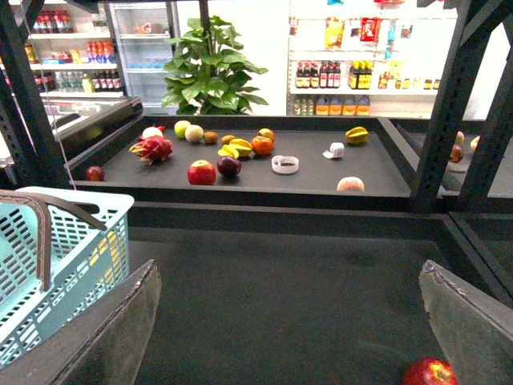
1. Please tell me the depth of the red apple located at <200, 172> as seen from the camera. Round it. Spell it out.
Forty-one inches
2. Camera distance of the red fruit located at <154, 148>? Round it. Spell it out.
Forty-seven inches
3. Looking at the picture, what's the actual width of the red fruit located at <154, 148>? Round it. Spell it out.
Five inches
